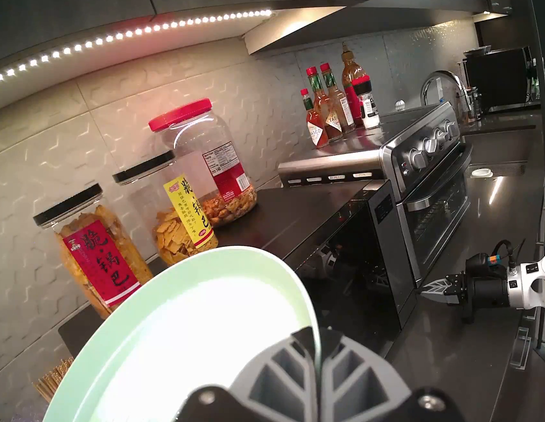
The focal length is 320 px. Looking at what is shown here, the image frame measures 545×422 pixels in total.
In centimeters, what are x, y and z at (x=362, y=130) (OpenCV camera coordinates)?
(21.5, -19.9, 75.6)

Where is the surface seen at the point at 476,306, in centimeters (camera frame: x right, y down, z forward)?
(35.5, 16.3, 48.2)

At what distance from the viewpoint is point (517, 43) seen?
229.0 cm

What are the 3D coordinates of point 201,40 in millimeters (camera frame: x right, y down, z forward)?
(-160, -378, 710)

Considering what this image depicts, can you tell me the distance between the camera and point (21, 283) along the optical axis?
0.502m

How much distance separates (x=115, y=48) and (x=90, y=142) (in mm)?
180

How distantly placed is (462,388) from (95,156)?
0.762 meters

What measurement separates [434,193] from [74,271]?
0.613 meters

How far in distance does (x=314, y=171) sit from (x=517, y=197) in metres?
0.701

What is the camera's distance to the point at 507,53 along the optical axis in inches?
62.24

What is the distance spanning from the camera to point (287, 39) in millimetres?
801

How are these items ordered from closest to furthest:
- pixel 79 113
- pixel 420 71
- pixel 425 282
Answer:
pixel 79 113 → pixel 425 282 → pixel 420 71

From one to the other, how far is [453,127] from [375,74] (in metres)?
0.632

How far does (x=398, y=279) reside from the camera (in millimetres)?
558

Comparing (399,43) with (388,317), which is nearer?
(388,317)

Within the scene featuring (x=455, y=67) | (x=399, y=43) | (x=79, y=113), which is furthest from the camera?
(x=455, y=67)

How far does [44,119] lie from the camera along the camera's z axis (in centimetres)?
53.7

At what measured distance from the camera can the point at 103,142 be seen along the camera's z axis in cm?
60.5

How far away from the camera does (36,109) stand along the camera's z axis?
52.7 cm

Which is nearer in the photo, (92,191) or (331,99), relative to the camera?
(92,191)

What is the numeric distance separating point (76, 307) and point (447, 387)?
2.203 feet

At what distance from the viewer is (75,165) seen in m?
0.572

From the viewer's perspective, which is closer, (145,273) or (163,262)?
(145,273)
